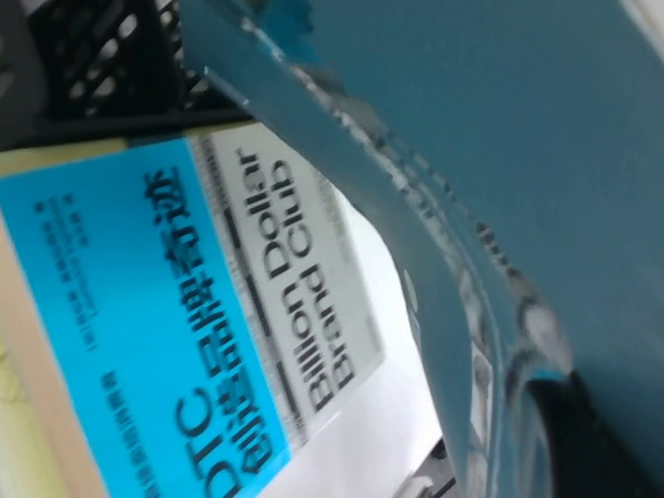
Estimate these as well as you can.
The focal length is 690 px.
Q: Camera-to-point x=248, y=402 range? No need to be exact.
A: 349 millimeters.
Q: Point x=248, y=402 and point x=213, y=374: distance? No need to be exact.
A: 27 millimeters.
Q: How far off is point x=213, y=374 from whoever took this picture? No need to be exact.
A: 335 millimeters.
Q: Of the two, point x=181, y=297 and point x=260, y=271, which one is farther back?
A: Point x=260, y=271.
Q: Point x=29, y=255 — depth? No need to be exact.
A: 276 millimeters.
